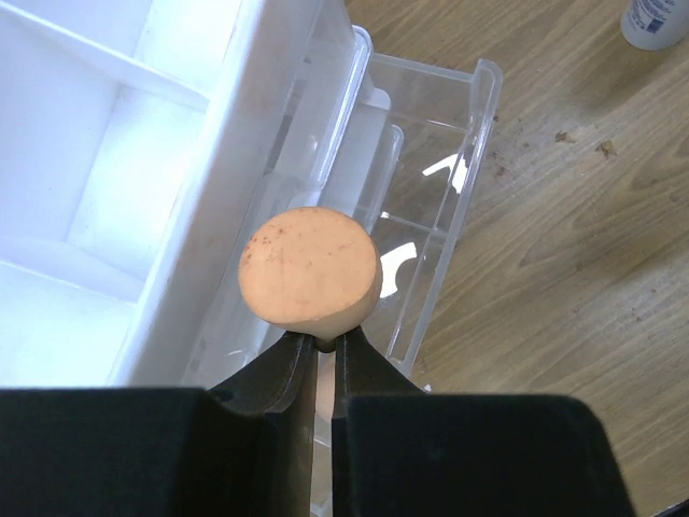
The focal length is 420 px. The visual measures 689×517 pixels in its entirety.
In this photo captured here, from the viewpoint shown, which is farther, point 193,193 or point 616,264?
point 616,264

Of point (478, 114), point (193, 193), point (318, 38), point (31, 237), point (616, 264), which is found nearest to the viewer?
point (193, 193)

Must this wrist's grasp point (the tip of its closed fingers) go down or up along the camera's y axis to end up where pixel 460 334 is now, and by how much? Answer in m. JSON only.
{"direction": "down", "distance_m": 0.034}

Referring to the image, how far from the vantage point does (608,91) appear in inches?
11.57

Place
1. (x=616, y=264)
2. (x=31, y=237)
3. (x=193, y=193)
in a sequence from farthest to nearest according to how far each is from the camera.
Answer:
1. (x=616, y=264)
2. (x=31, y=237)
3. (x=193, y=193)

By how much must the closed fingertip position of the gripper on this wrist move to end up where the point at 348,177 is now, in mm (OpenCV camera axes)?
(7, -72, 112)

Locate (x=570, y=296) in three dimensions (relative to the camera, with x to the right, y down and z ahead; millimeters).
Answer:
(157, 23, 295)

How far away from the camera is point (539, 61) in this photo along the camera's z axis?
1.003 ft

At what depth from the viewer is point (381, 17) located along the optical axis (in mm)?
336

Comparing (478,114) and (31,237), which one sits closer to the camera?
(31,237)

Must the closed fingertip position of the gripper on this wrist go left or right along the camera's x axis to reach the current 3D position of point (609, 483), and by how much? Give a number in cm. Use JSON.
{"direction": "right", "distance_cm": 2.6}

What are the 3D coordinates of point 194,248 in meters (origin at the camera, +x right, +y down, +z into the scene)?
(-0.047, -0.005, 0.130)

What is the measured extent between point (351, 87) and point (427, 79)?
0.152 m

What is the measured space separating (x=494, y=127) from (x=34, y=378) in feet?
1.013

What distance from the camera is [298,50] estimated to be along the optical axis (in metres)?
0.145

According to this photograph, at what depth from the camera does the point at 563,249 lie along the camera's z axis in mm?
297

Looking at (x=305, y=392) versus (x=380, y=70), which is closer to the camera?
(x=305, y=392)

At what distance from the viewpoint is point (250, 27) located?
0.118m

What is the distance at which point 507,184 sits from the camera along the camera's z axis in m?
0.308

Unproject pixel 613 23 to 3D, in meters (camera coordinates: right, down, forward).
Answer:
(0.188, -0.170, 0.295)

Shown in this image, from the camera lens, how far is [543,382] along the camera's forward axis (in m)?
0.297

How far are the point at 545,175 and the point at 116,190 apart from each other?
0.274 metres

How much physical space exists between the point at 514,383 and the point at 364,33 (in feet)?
0.812

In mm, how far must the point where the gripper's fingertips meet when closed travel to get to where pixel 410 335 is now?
183

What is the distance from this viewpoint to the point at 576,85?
29.9cm

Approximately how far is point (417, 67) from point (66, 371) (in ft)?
0.999

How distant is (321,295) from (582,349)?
0.257 m
